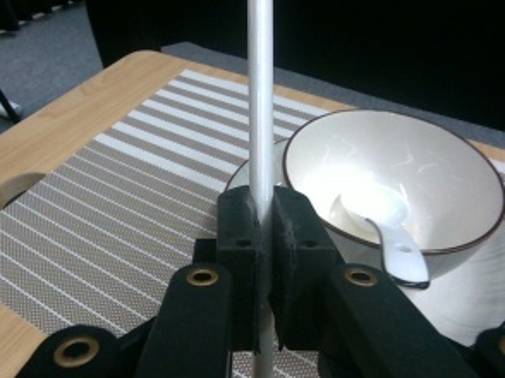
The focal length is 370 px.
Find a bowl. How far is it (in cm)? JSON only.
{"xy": [358, 150], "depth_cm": 24.3}
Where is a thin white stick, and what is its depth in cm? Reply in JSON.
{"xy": [263, 119], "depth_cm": 10.0}
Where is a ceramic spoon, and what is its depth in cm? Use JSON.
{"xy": [375, 205], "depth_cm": 23.8}
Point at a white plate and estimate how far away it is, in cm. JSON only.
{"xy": [466, 304], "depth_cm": 21.1}
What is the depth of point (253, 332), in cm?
8.4
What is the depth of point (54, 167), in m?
0.319
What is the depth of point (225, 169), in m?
0.312
